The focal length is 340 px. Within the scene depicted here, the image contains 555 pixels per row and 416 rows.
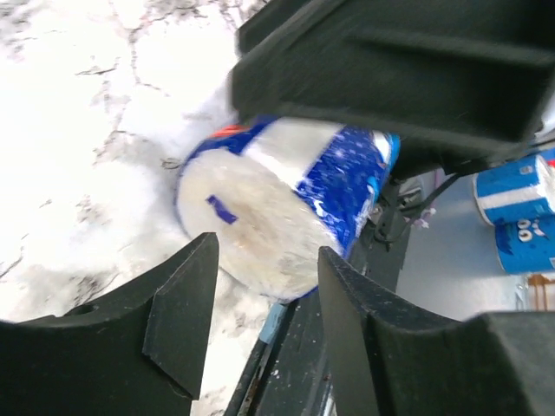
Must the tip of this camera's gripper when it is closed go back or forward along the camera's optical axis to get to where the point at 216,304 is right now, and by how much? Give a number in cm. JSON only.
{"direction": "forward", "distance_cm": 7.7}

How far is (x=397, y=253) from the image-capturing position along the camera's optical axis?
15.43 inches

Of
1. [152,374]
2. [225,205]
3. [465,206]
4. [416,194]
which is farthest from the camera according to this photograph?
[465,206]

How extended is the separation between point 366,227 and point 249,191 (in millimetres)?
223

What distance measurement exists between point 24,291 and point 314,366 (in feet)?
0.676

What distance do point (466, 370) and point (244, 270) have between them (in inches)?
7.12

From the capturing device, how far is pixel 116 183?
7.86 inches

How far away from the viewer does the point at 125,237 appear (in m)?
0.196

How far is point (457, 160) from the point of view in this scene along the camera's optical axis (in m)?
0.332

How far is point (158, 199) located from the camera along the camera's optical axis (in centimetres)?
21.5

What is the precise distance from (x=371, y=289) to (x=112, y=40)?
22.6cm

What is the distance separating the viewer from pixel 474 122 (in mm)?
91

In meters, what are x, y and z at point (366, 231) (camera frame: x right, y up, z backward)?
(0.091, -0.021, -0.357)

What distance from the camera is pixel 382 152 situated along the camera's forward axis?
18.9 cm

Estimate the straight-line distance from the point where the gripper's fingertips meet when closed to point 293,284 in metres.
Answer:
0.054

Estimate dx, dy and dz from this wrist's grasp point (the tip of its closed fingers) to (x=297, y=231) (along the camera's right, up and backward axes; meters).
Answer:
(0.015, 0.009, -0.015)

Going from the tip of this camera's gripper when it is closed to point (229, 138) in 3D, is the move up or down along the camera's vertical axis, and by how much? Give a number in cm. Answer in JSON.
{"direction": "up", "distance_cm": 5.4}

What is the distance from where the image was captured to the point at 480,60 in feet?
0.279

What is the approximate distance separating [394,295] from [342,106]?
53mm

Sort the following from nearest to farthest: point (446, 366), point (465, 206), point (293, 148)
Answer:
1. point (446, 366)
2. point (293, 148)
3. point (465, 206)

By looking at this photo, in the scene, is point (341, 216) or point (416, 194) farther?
point (416, 194)

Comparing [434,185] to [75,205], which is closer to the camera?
[75,205]

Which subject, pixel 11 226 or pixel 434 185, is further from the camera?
pixel 434 185

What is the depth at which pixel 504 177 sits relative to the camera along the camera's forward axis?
59.5cm

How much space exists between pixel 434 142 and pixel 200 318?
0.087 meters

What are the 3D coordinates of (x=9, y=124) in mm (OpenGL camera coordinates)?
(-137, 45, -170)

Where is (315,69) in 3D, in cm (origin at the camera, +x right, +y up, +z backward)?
(0.9, 3.7, -8.7)
